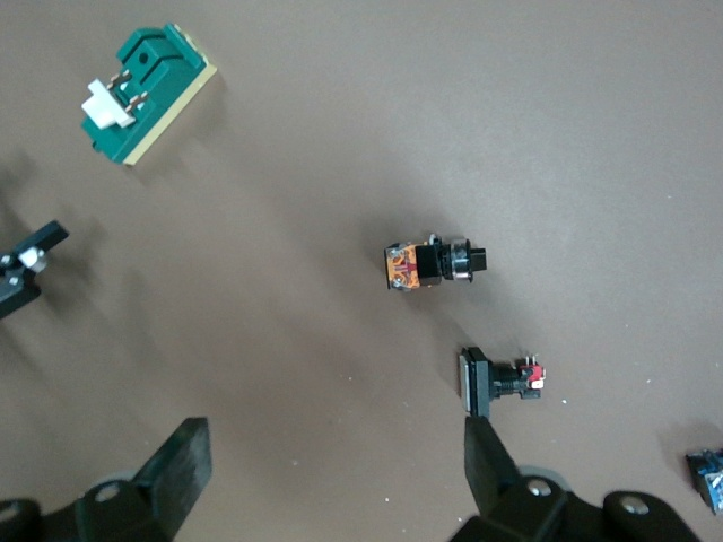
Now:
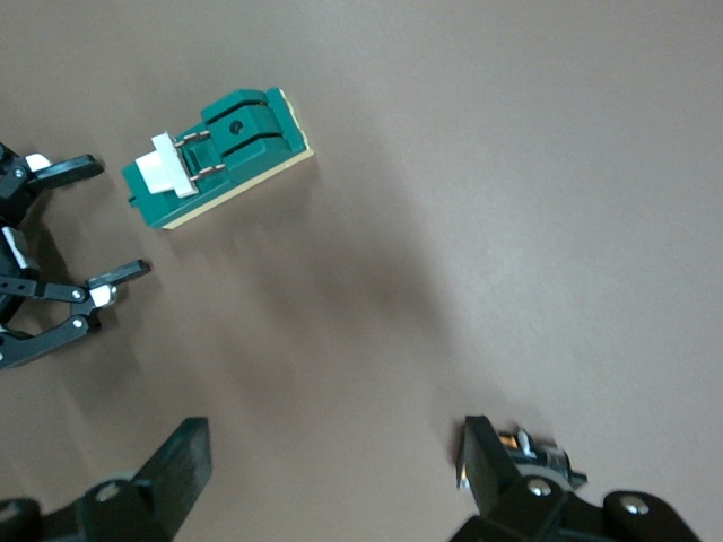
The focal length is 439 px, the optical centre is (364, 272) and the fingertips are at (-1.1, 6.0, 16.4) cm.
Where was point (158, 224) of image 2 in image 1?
[118, 158]
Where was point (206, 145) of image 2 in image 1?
[131, 83]
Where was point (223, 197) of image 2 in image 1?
[160, 123]
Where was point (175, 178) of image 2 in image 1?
[114, 113]
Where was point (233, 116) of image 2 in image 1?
[139, 51]
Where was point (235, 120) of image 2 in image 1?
[141, 53]
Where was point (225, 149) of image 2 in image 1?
[141, 77]
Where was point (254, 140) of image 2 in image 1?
[158, 63]
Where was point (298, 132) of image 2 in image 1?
[196, 53]
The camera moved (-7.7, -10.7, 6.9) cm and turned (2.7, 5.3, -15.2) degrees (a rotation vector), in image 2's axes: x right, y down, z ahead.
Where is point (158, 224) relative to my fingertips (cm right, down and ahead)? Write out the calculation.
Match in image 1: (118, 158)
Lens distortion: small
With the camera's turn undone = (118, 158) rotated by (-2.7, -5.3, 15.2) degrees = (105, 106)
Disparity in y = 106 - 224 = -118 px
Pixels from centre = 106 - 272 = -166 px
Depth = (focal length * move down - pixels from centre * move ahead) / disparity = (439 * (-10.7) - (-166) * 6.9) / (-118) = (-4697.3 - (-1145.4)) / (-118) = -3551.9 / (-118) = 30.1 cm
Right of the camera = (x - centre x) * depth / focal length = (158 - 364) * 30.1 / 439 = -14.1 cm
Down from the camera = (y - centre y) * depth / focal length = (224 - 272) * 30.1 / 439 = -3.3 cm
Offset = (right, down, depth) - fingertips = (-14.1, -3.3, 30.1) - (-1.1, 6.0, 16.4) = (-13.0, -9.3, 13.7) cm
If I closed now, would that point be between the fingertips? no
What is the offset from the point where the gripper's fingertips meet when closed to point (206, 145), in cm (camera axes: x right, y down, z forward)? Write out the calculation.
Match in image 1: (131, 83)
Lens distortion: small
With the camera's turn undone = (131, 83) rotated by (-2.7, -5.3, 15.2) degrees = (141, 37)
Disparity in y = 37 - 145 = -108 px
Pixels from centre = 37 - 272 = -235 px
Depth = (focal length * move down - pixels from centre * move ahead) / disparity = (439 * (-10.7) - (-235) * 6.9) / (-108) = (-4697.3 - (-1621.5)) / (-108) = -3075.8 / (-108) = 28.5 cm
Right of the camera ≈ -10.4 cm
Down from the camera ≈ -8.4 cm
Offset = (right, down, depth) - fingertips = (-10.4, -8.4, 28.5) - (-1.1, 6.0, 16.4) = (-9.3, -14.4, 12.1) cm
If I closed now, would that point be between the fingertips? no
